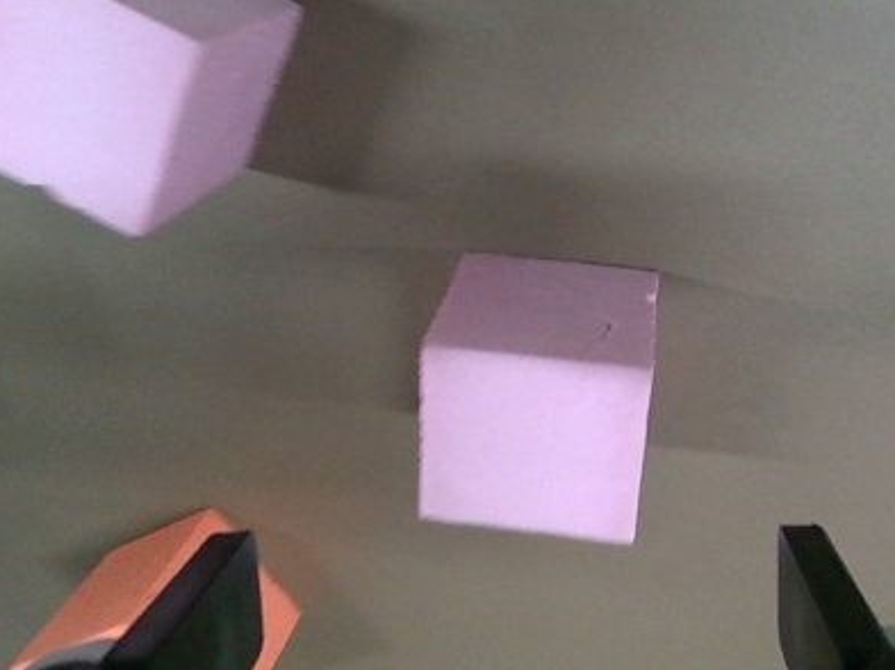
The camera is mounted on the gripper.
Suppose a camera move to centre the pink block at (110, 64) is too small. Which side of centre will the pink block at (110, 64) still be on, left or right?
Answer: Left.
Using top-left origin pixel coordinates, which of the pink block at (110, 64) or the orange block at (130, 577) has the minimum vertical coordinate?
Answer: The pink block.
